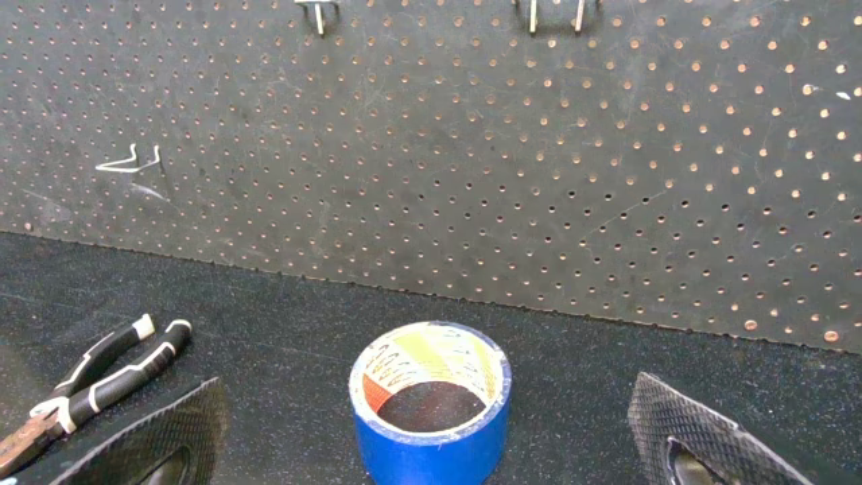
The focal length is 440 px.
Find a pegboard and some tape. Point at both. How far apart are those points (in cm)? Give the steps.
Pegboard: pixel (602, 173), depth ≈ 31.0 cm
Tape: pixel (428, 350), depth ≈ 28.4 cm
Gap in the image plane ≈ 17.1 cm
Depth gap = 31.0 - 28.4 = 2.6 cm
Distance = sqrt(gap in the image plane^2 + depth gap^2) = sqrt(17.1^2 + 2.6^2) = 17.3 cm
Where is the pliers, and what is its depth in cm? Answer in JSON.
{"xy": [82, 396], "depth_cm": 28.5}
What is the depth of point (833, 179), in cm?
27.3
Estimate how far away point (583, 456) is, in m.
0.255
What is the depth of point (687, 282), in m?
0.328
